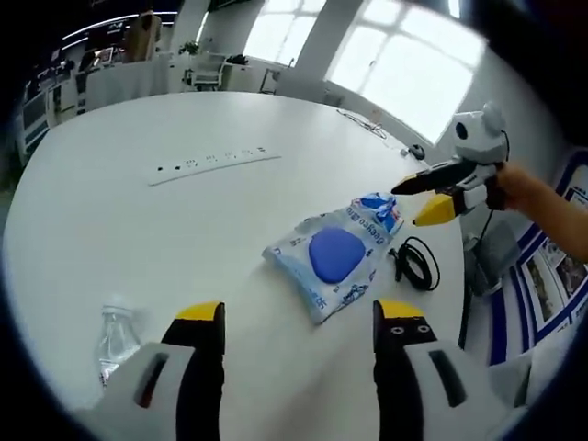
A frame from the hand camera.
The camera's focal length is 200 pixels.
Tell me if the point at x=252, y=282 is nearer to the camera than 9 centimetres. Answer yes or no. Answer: No
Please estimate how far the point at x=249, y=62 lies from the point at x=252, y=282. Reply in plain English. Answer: Somewhere around 434.6 centimetres.
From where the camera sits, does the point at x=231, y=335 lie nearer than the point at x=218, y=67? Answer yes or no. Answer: Yes
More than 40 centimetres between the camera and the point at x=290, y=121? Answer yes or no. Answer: Yes
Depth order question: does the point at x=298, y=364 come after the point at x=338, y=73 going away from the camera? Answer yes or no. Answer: No
